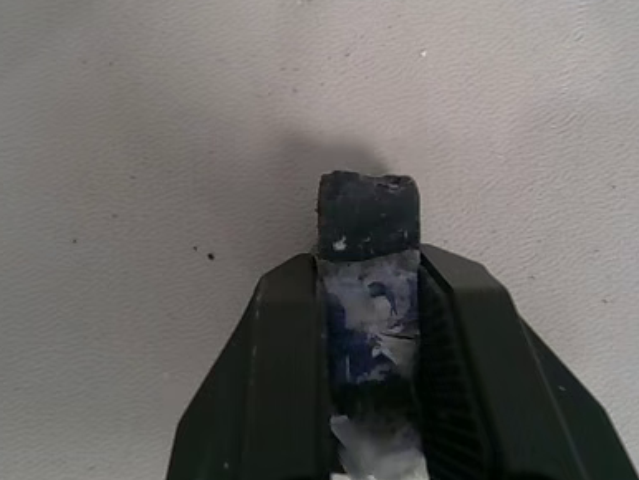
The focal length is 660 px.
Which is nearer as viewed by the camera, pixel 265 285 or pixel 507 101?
pixel 265 285

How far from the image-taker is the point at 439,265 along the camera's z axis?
0.279 feet

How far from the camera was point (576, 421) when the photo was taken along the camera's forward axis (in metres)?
0.066

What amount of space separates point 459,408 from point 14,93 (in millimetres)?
79

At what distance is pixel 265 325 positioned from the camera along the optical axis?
2.84 inches

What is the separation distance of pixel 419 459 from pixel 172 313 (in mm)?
43

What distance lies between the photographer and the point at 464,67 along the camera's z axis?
10.3 cm

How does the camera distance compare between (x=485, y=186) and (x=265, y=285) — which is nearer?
(x=265, y=285)

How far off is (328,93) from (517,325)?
48mm

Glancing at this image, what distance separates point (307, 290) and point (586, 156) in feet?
0.187

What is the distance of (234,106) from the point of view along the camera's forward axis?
0.100m

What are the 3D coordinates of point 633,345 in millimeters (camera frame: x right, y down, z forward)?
(52, 18, 110)

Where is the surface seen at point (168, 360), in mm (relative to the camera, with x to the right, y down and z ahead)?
(-23, 19, 102)

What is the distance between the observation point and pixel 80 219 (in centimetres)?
10.0

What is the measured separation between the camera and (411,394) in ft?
0.271

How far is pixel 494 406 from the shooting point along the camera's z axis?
65mm

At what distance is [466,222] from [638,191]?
0.098ft

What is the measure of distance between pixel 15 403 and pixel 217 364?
0.161 ft

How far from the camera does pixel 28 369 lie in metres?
0.101

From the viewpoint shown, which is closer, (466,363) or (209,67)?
(466,363)

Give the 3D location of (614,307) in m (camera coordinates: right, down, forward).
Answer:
(0.049, 0.011, 0.109)
